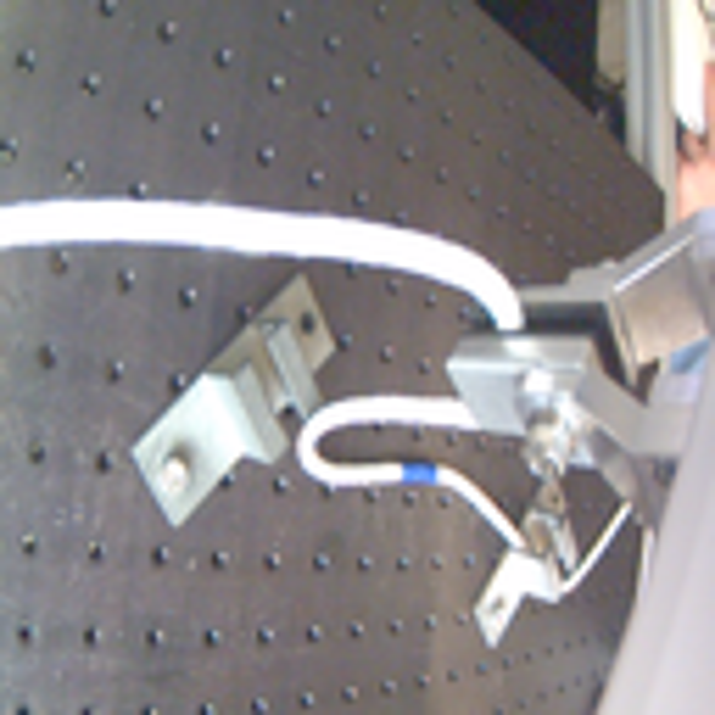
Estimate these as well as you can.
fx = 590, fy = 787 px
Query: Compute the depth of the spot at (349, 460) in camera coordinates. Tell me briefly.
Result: It's roughly 26.8 cm from the lens.
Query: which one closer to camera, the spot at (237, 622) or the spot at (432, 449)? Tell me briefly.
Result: I'd say the spot at (237, 622).
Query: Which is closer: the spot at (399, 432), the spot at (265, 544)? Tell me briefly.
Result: The spot at (265, 544) is nearer.
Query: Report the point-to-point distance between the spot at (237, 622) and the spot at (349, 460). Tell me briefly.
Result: Best guess: 7.4 cm.
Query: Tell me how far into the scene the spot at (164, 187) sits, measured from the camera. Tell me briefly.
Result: Estimated at 21.3 cm.
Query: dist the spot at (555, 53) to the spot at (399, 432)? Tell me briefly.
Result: About 61.6 cm, straight-line.
